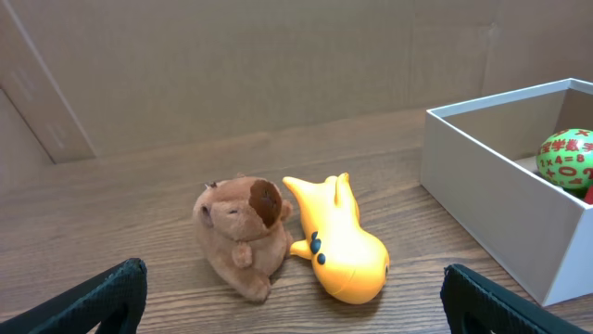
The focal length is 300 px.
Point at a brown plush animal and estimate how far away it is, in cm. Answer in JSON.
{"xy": [242, 210], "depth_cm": 24.6}
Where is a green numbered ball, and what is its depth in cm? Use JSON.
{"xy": [565, 154], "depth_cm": 31.1}
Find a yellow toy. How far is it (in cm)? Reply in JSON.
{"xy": [345, 250], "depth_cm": 23.8}
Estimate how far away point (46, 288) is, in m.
0.335
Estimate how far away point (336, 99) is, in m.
0.588
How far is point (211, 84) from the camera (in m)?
0.562
